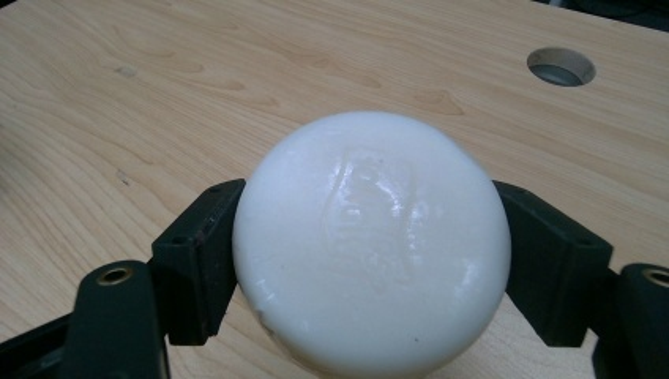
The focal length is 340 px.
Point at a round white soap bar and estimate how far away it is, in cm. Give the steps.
Location: (373, 242)
Edge pixels: (234, 244), (508, 244)
Apparent size = 508 - 234 = 274 px
Real size ~ 6.0 cm
Distance = focal length * real size / apparent size = 340 * 6.0 / 274 = 7.4 cm
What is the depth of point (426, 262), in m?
0.07
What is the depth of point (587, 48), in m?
0.28
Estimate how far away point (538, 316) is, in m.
0.07
